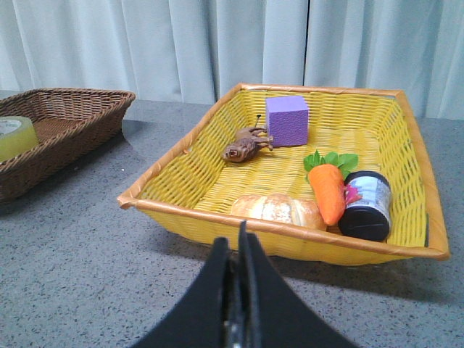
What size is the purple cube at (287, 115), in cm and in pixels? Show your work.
Actual size ≈ 8.0 cm
Edges: (286, 97), (289, 145)
Apparent size = √((289 - 286)² + (145 - 97)²) = 48 px
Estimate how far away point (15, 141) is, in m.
0.51
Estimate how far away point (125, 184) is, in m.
0.51
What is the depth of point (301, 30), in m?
0.69
